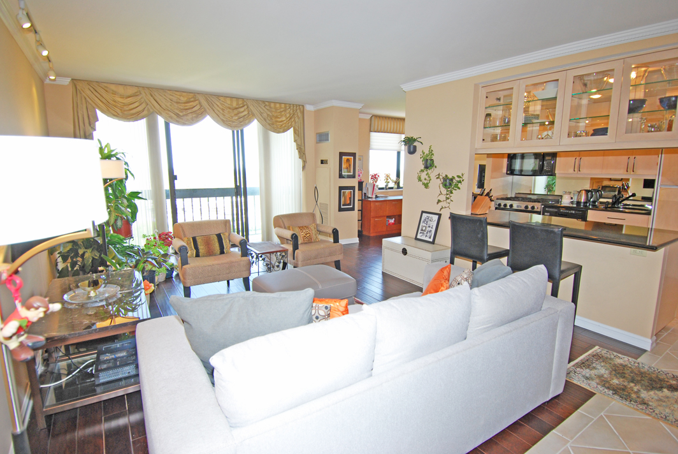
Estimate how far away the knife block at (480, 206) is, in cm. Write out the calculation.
Endpoints: (471, 206), (490, 205)
Physical size ≈ 24.2 cm
Size in the image = √((490 − 471)² + (206 − 205)²) = 19 px
Focal length ≈ 340 px
Distance from the camera = focal length × physical size ÷ size in the image = 340 × 24.2 ÷ 19 = 433.1 cm
